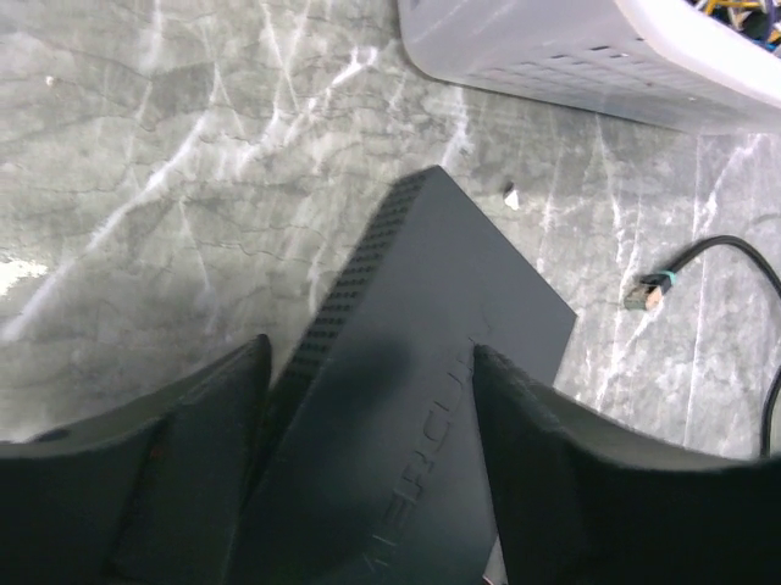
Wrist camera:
Are the gripper and the black switch @ <415, 317> aligned to within 3 centimetres? Write 1 for yes and 0 for no.
Answer: 1
